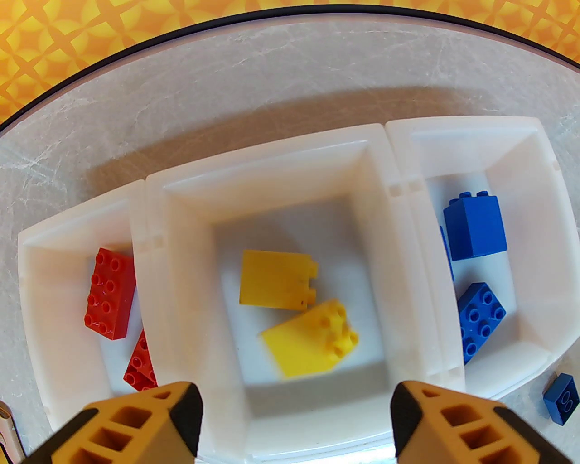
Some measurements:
<question>If the yellow lego @ (274, 277) were mistakenly moved to exactly where the red lego @ (139, 376) is, would it shift to the left or right?</question>
<answer>left</answer>
<question>Suppose the yellow lego @ (274, 277) leans over sideways onto the red plastic brick @ (109, 300). Which side of the yellow lego @ (274, 277) should be propped, right or left, camera's view?</question>
<answer>left</answer>
<question>If the picture were mirrored top-to-bottom, would the red plastic brick @ (109, 300) then sit nearer the top edge than the red lego @ (139, 376)?</question>
<answer>no</answer>
<question>In a top-to-bottom list of what's in the photo, would the red lego @ (139, 376) be placed ahead of the red plastic brick @ (109, 300)?</question>
<answer>no</answer>
